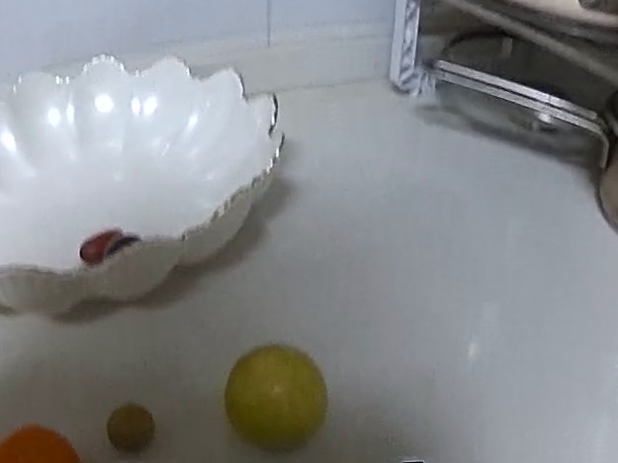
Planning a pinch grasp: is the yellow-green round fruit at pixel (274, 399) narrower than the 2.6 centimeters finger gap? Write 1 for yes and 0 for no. 0
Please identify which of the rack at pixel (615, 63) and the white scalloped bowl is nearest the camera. The rack
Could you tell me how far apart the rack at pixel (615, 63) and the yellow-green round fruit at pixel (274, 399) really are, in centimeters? Around 32.6 centimeters
